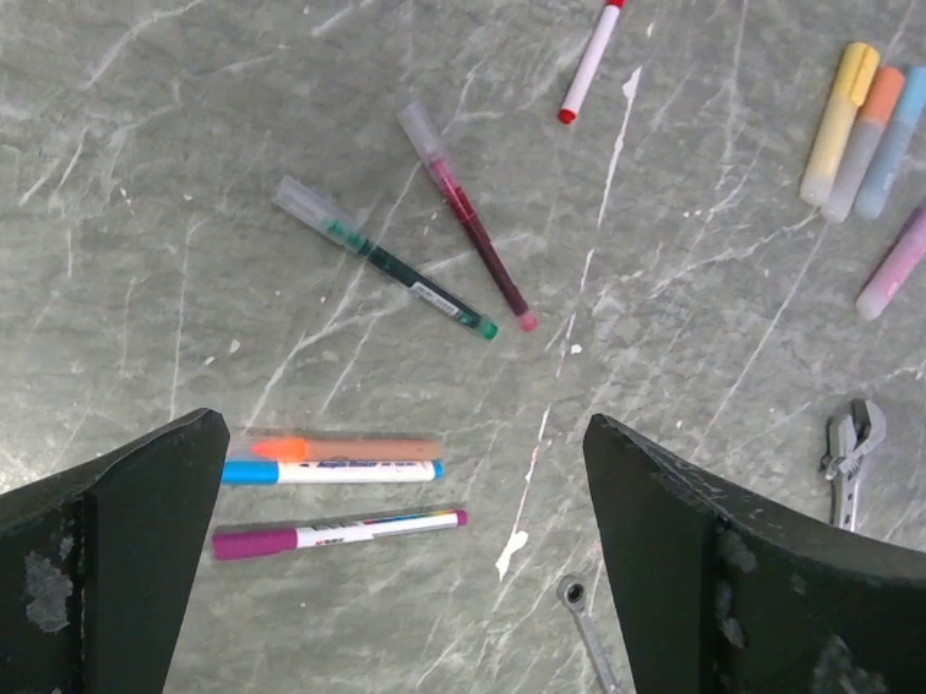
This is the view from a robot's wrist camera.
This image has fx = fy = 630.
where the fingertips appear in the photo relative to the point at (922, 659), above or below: above
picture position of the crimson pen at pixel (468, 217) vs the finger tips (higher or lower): higher
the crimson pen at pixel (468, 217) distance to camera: 13.2 inches
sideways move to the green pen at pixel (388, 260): left 0.6 inches
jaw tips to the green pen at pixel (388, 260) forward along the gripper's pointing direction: 6.2 inches
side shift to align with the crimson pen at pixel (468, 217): right 1.0 inches
